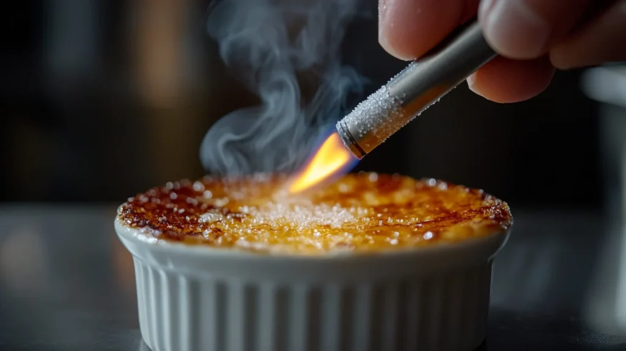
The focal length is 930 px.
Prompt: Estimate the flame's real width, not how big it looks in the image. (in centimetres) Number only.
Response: 0.7

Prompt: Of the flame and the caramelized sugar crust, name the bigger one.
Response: caramelized sugar crust

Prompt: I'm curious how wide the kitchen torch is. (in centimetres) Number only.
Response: 0.9

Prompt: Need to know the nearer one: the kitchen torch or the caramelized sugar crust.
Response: kitchen torch

